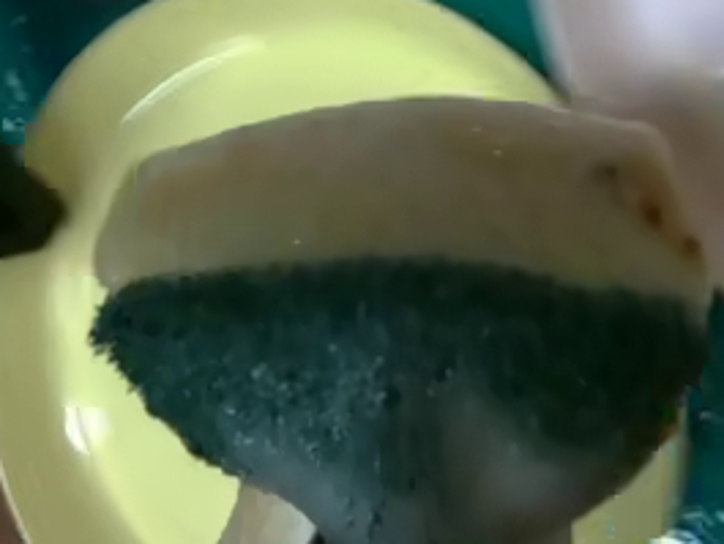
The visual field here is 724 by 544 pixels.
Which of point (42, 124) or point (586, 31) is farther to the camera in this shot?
point (42, 124)

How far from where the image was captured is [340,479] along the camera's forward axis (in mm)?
78

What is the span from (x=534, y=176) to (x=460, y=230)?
0.035ft

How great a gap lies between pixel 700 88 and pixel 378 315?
0.13 meters

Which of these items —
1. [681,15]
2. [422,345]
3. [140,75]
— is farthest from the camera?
[140,75]

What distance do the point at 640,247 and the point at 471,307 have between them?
0.064 feet

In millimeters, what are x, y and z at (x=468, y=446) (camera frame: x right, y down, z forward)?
(9, 15, 78)

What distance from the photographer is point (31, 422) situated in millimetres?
265

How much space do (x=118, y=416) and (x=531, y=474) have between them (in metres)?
0.20

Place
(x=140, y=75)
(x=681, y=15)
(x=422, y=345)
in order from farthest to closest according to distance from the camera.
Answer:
(x=140, y=75) → (x=681, y=15) → (x=422, y=345)

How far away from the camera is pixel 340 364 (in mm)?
77

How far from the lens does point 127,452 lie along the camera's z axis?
26.0cm

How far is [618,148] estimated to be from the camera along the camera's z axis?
87 millimetres

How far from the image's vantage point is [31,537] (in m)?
0.26

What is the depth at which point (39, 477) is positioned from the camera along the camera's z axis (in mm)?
263

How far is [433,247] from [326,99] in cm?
14.6

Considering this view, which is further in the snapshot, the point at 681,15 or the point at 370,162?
the point at 681,15

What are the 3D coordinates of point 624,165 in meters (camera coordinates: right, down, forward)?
(0.026, -0.011, 0.087)

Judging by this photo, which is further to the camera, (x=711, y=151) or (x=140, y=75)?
(x=140, y=75)

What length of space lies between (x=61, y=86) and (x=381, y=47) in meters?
0.09

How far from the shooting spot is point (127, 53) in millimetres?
229

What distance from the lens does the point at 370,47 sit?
8.09 inches

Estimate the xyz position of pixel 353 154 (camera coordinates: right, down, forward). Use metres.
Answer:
(-0.001, -0.011, 0.084)
